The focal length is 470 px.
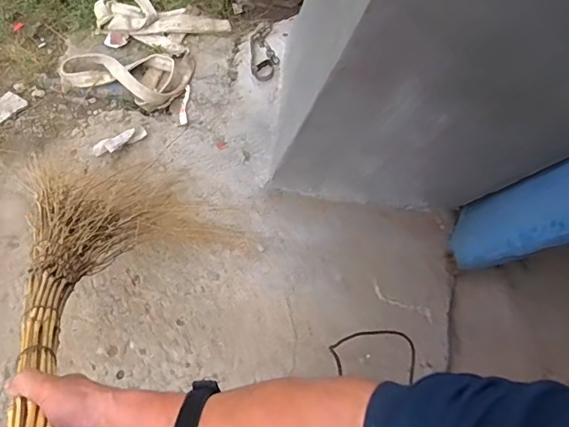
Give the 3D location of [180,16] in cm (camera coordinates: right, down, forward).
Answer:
(-33.8, -63.6, 143.2)

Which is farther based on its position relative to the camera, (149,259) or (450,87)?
(149,259)

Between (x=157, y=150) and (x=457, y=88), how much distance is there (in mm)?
827

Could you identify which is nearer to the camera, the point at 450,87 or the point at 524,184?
the point at 450,87

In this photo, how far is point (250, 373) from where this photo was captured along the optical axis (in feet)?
3.99

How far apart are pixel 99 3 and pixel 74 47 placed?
184mm

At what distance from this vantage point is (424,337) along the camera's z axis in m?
1.29

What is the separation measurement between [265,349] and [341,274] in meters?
0.28

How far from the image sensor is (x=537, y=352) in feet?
4.67

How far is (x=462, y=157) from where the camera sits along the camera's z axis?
41.49 inches

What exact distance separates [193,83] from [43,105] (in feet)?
1.54

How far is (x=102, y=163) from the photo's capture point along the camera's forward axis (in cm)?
128.2

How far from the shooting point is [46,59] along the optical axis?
1335 millimetres

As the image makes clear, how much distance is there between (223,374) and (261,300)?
7.99 inches

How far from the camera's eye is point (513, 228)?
1105 millimetres

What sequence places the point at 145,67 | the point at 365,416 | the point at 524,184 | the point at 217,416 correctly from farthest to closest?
the point at 145,67 → the point at 524,184 → the point at 217,416 → the point at 365,416

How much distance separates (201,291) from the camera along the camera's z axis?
1245 mm

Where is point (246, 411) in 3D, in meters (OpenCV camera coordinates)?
(-0.031, 0.138, 0.354)

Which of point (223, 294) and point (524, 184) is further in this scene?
point (223, 294)

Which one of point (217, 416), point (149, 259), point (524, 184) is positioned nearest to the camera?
point (217, 416)

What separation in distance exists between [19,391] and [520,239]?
0.98m

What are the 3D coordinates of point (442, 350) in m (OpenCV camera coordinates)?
(0.363, 0.322, 1.288)

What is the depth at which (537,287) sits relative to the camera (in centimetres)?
153.0
